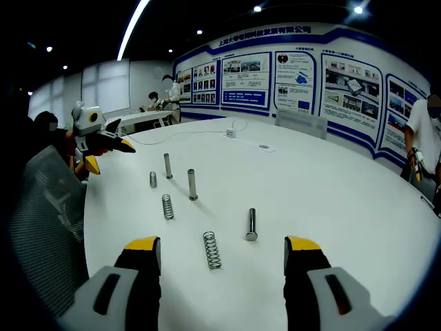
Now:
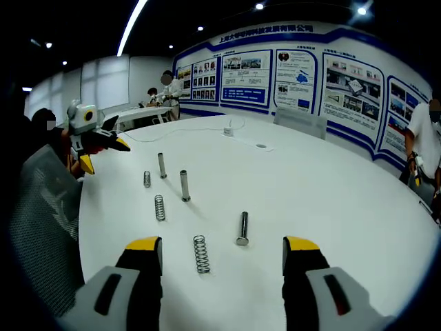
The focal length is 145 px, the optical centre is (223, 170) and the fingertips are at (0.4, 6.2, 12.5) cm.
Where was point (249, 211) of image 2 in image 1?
[256, 208]
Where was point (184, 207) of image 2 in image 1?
[191, 205]
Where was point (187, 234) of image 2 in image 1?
[196, 231]
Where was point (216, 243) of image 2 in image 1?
[226, 239]
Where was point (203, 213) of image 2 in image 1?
[211, 211]
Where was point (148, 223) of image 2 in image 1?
[152, 222]
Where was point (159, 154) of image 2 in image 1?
[165, 155]
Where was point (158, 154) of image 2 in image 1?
[164, 155]
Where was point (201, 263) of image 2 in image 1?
[212, 258]
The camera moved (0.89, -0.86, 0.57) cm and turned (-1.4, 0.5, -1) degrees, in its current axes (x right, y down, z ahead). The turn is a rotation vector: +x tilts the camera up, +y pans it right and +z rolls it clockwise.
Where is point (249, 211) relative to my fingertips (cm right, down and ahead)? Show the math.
In image 1: (256, 208)
Lens distortion: small
With the camera's turn undone = (256, 208) rotated by (1.4, -0.5, 1) degrees = (254, 205)
Shift in y = 205 − 211 = -6 px, too small to triangulate
Depth by eye ≈ 23.8 cm
Right of the camera ≈ 4.5 cm
Down from the camera ≈ 7.1 cm
Offset = (right, down, depth) − fingertips = (4.5, 7.1, 23.8) − (0.4, 6.2, 12.5) = (4.1, 0.9, 11.3) cm
Between the fingers? no
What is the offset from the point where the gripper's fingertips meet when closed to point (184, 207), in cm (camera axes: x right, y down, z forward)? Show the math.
In image 1: (191, 205)
Lens distortion: small
With the camera's turn undone = (191, 205) rotated by (1.4, -0.5, 1) degrees = (189, 201)
Shift in y = 201 − 207 = -6 px, too small to triangulate
Depth by eye ≈ 23.8 cm
Right of the camera ≈ -6.7 cm
Down from the camera ≈ 6.4 cm
Offset = (right, down, depth) − fingertips = (-6.7, 6.4, 23.8) − (0.4, 6.2, 12.5) = (-7.1, 0.2, 11.3) cm
Between the fingers? no
